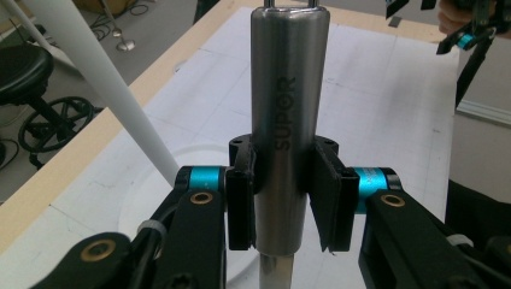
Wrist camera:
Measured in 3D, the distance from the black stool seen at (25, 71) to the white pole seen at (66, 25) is 1046 mm.
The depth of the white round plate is 371 mm.
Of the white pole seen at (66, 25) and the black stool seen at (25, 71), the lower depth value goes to the white pole.
